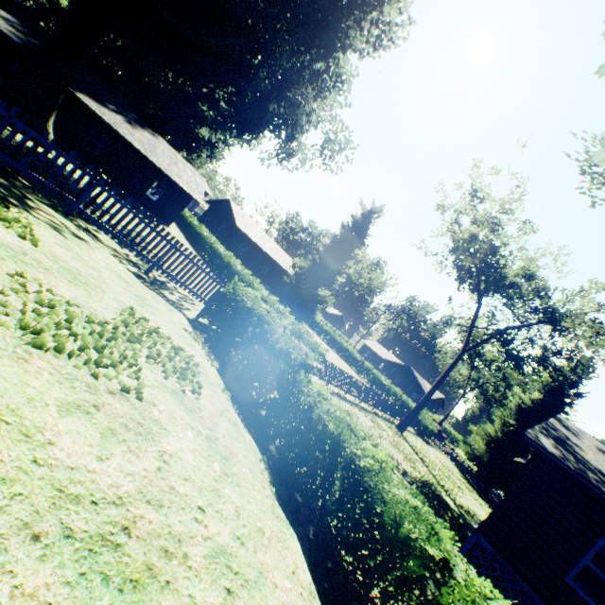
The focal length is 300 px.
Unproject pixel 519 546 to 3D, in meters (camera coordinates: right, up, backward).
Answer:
(6.67, -7.51, -9.30)

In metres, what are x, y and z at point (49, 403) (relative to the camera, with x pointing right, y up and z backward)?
(-1.70, -0.68, -2.04)

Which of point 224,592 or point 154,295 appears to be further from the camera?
point 154,295

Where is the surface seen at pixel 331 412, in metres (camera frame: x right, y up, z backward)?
(0.62, -2.37, -6.51)

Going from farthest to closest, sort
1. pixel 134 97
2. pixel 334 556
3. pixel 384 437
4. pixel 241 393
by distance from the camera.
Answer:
pixel 134 97 → pixel 384 437 → pixel 241 393 → pixel 334 556

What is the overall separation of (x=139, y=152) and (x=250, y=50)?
1144 cm

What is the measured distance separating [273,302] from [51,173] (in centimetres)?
1276

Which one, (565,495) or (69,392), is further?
(565,495)

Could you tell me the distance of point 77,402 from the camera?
2.24 meters

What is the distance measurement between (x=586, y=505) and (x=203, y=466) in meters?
12.0

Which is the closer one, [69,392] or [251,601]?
[251,601]

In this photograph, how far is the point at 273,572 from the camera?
2.47 meters

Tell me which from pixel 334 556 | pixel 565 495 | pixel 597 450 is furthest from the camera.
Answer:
pixel 597 450

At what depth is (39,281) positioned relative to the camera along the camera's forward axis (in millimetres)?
3270

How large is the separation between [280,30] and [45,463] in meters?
21.4

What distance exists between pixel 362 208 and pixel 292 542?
4366 centimetres

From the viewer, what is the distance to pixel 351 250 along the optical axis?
138 feet

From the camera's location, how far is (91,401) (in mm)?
2354

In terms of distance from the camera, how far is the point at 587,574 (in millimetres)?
14539

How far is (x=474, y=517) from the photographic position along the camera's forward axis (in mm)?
17188

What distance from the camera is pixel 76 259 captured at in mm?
4926

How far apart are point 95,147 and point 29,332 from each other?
3727 centimetres

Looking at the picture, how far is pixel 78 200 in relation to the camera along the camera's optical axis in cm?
773
